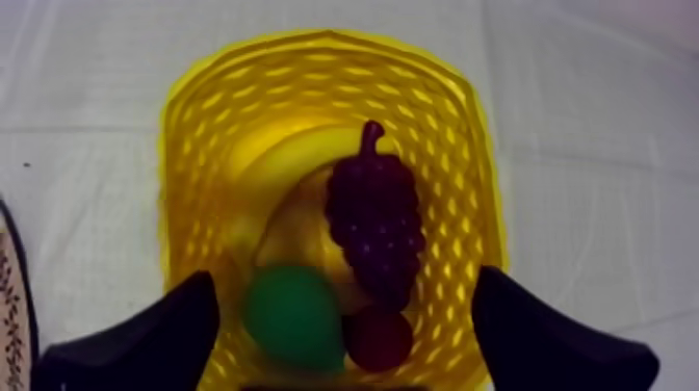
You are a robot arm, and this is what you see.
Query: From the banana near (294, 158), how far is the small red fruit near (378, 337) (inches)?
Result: They're about 5.0 in apart.
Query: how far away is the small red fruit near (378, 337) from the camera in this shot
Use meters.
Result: Maybe 0.232 m.
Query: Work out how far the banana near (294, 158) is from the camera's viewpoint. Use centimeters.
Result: I'd estimate 26.4 cm.
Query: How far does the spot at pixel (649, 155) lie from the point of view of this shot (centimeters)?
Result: Somewhere near 37.9 cm.
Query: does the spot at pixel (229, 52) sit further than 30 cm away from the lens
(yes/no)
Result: no
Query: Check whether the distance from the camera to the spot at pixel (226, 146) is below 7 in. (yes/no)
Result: no
